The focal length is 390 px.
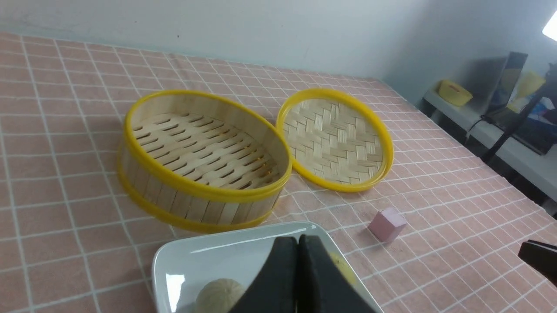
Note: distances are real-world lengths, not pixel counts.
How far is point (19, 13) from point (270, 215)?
1.712ft

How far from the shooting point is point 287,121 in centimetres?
70.2

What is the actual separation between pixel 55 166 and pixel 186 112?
19.6 centimetres

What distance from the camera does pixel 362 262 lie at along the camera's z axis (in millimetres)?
529

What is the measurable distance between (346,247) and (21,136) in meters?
0.432

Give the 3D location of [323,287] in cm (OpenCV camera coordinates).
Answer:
(0.9, 2.7, 8.6)

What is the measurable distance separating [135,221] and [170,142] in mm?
133

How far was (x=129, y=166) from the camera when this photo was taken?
455 millimetres

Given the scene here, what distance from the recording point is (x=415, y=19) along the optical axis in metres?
1.130

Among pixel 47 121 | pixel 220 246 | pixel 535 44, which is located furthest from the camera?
pixel 535 44

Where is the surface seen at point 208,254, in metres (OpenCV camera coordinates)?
(-0.079, 0.103, 0.431)

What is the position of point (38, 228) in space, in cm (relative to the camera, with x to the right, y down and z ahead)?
(-23.8, 6.6, 38.8)

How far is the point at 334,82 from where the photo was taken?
1064mm

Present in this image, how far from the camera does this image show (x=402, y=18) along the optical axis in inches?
43.30

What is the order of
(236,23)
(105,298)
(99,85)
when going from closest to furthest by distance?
(105,298)
(99,85)
(236,23)

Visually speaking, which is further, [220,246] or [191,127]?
[191,127]

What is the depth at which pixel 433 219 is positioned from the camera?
0.690 meters

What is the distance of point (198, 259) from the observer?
1.381ft

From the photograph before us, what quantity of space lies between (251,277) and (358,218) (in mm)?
234

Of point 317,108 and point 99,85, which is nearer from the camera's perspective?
point 99,85

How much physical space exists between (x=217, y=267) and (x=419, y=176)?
1.710ft

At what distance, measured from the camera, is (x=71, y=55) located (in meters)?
0.658

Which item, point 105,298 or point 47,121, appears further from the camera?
point 47,121
